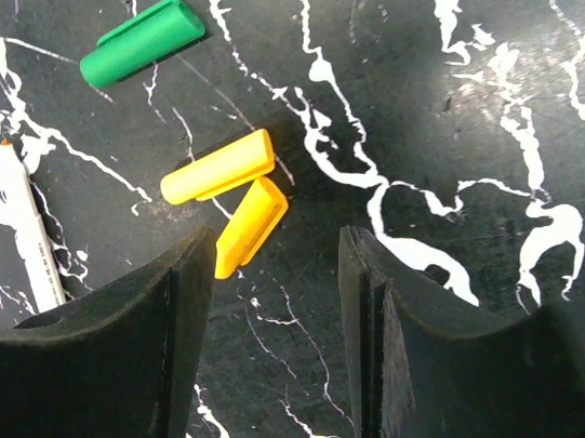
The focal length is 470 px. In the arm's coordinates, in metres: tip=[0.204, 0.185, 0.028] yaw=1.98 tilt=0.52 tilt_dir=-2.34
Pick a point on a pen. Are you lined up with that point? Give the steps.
Pen: at (32, 242)
Where the gripper would land: (285, 218)
Gap right in the image ≈ -0.099 m
Gap up in the image ≈ -0.018 m
Image right, in the arm's axes = (cos(yaw), sin(yaw)) = (cos(1.98), sin(1.98)) = (-0.398, 0.917)
Image up, in the arm's axes = (-sin(yaw), cos(yaw)) = (-0.917, -0.398)
Move = gap right × image right + gap up × image up = -0.099 × (-0.398, 0.917) + (-0.018) × (-0.917, -0.398) = (0.056, -0.084) m
Target = tip + move = (0.204, 0.185) + (0.056, -0.084) = (0.260, 0.101) m
Length of the move = √(0.056² + (-0.084)²) = 0.101 m
Lined up (within 0.02 m)? 0.101 ≥ 0.02, so no
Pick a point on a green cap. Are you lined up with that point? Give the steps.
Green cap: at (165, 27)
Where the gripper would land: (285, 218)
Gap right in the image ≈ -0.034 m
Gap up in the image ≈ 0.063 m
Image right, in the arm's axes = (cos(yaw), sin(yaw)) = (cos(1.98), sin(1.98)) = (-0.398, 0.917)
Image up, in the arm's axes = (-sin(yaw), cos(yaw)) = (-0.917, -0.398)
Move = gap right × image right + gap up × image up = -0.034 × (-0.398, 0.917) + 0.063 × (-0.917, -0.398) = (-0.044, -0.056) m
Target = tip + move = (0.204, 0.185) + (-0.044, -0.056) = (0.160, 0.129) m
Length of the move = √((-0.044)² + (-0.056)²) = 0.071 m
Lined up (within 0.02 m)? 0.071 ≥ 0.02, so no
